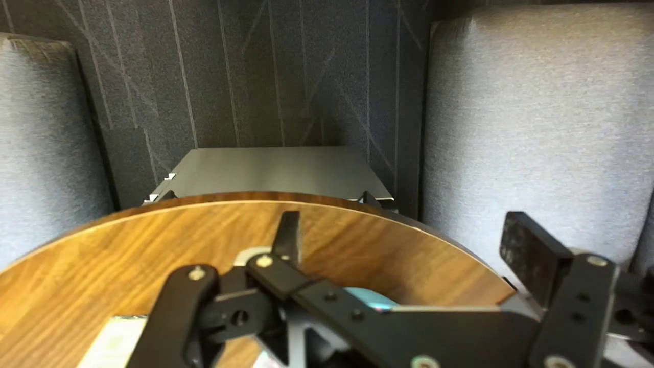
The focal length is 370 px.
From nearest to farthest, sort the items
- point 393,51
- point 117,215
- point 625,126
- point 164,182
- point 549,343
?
point 549,343 → point 117,215 → point 164,182 → point 625,126 → point 393,51

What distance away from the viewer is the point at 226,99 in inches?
49.82

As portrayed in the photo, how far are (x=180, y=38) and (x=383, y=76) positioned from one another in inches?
26.38

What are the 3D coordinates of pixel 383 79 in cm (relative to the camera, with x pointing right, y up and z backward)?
(18.4, 36.6, -129.1)

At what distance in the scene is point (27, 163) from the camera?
92.5cm

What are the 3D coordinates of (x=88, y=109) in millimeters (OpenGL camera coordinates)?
(-791, 251, -1229)

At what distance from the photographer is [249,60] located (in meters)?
1.227

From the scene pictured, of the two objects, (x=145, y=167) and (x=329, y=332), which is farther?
(x=145, y=167)

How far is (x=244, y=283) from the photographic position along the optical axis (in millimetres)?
114

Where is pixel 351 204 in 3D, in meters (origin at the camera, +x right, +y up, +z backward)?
(0.020, -0.017, -0.346)

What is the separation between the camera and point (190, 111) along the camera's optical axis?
126.7 centimetres

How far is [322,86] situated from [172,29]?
499 millimetres

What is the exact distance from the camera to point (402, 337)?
0.077 m

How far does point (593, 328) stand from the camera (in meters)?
0.081

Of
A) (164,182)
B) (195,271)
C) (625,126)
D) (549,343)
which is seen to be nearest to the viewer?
(549,343)

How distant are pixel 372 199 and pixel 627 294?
68.6cm

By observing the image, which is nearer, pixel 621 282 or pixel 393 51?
pixel 621 282

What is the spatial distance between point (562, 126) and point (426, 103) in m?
0.397

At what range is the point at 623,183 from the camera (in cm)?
111.1

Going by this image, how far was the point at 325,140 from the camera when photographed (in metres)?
1.349

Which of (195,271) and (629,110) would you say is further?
(629,110)

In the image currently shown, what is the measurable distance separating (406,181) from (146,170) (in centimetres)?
94.9

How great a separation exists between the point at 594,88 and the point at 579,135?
127 mm
